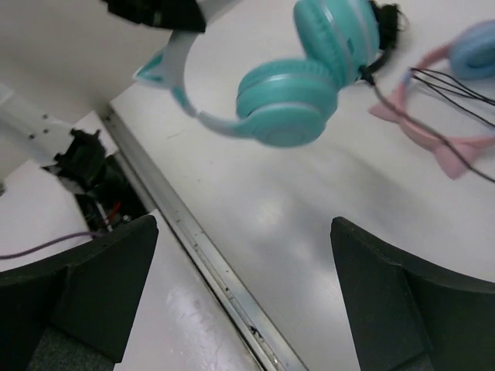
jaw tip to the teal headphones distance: 12.4 centimetres
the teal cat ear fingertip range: 23.6 centimetres
